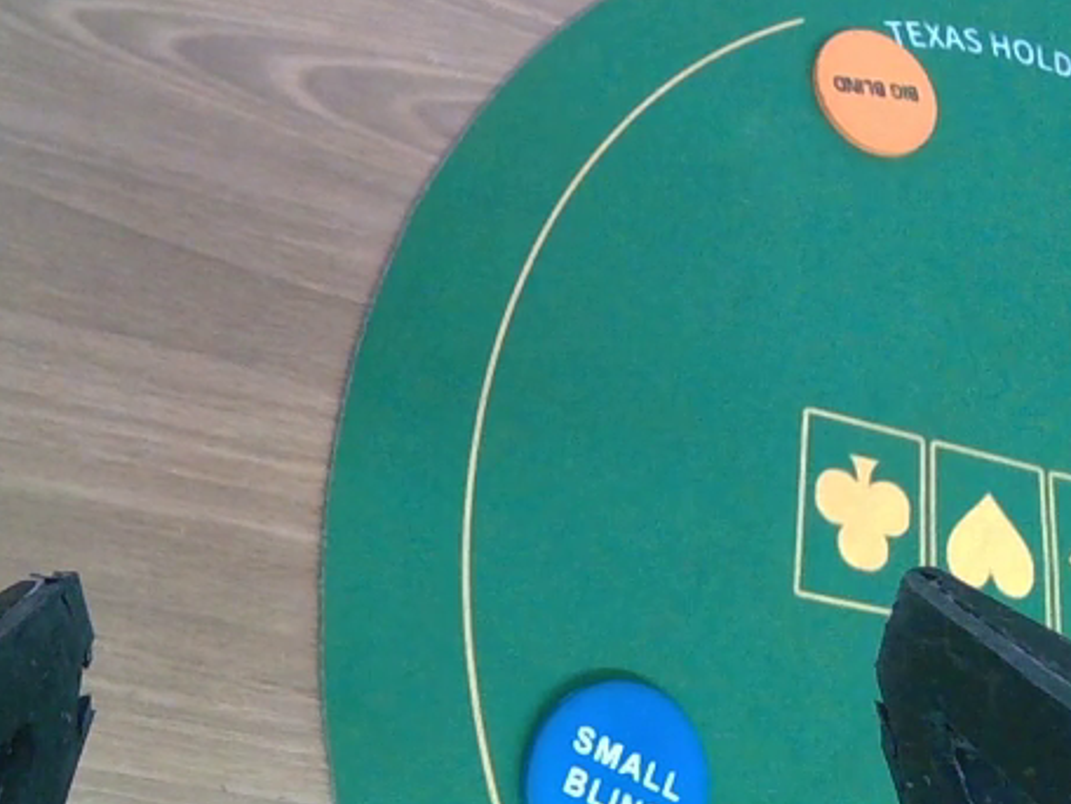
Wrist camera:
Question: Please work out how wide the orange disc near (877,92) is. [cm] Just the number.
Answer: 4.9

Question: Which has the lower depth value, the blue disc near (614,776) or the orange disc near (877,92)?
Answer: blue disc

